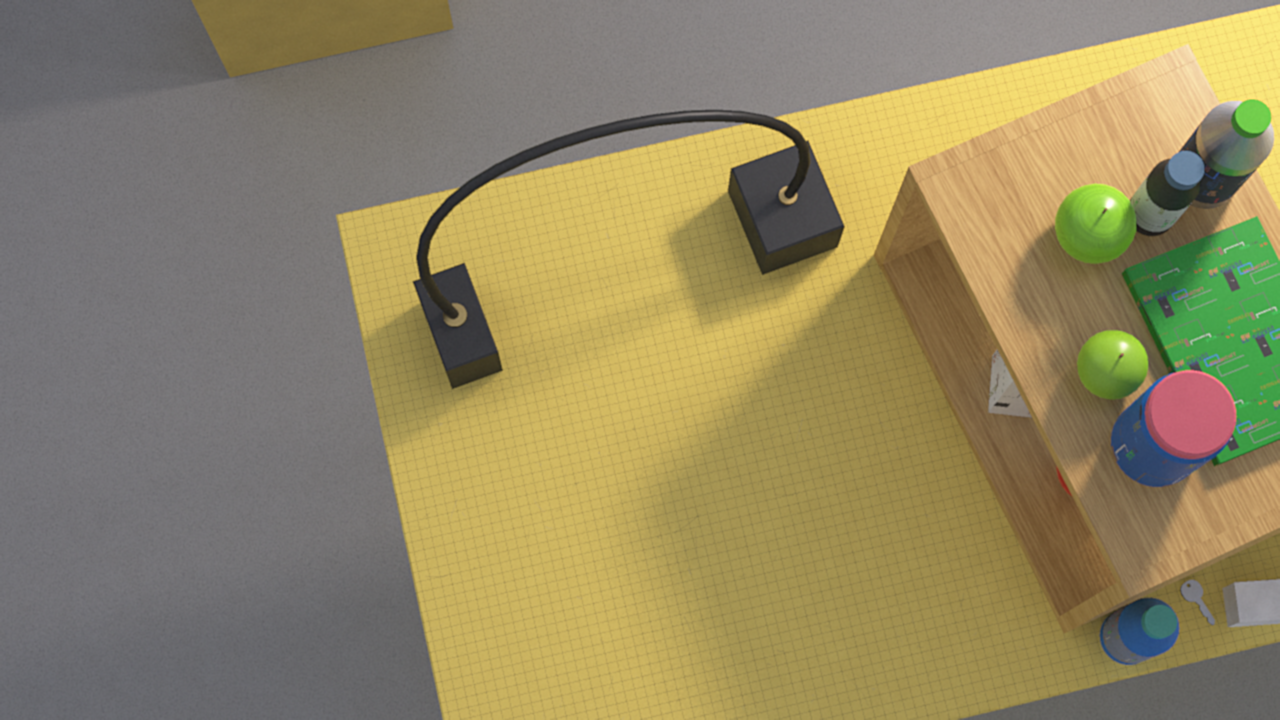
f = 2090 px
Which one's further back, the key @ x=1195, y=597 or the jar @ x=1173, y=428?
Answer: key
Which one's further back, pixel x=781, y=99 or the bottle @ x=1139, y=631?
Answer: pixel x=781, y=99
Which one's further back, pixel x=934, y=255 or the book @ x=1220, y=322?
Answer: pixel x=934, y=255
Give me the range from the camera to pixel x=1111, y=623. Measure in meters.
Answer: 2.0
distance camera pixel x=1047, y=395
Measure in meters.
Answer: 1.8
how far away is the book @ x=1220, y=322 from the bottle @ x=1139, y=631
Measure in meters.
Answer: 0.3
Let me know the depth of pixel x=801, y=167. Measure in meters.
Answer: 2.0
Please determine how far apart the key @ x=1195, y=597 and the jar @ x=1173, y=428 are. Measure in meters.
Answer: 0.4
